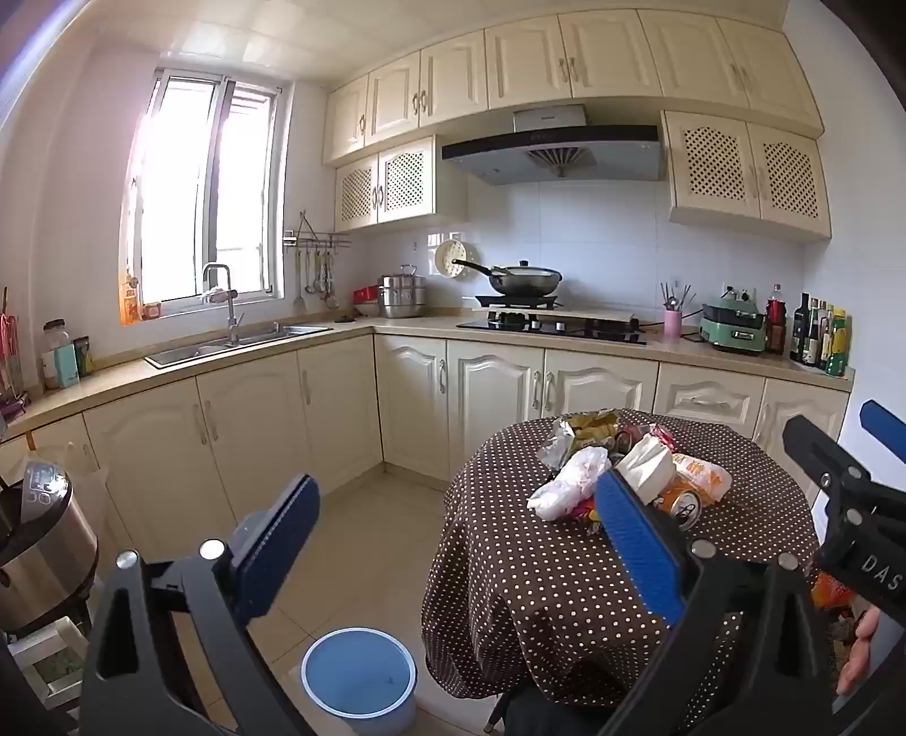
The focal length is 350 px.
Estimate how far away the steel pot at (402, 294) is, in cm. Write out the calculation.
Physical span: about 27.3 cm
Edges: (377, 293), (425, 290)
Span in the image = sqrt((425 - 377)^2 + (293 - 290)^2) = 48 px
Depth = focal length * physical span / span in the image = 350 * 27.3 / 48 = 199.1 cm
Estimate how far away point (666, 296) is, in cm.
136.5
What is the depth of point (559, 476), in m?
0.402
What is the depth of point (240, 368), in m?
1.038
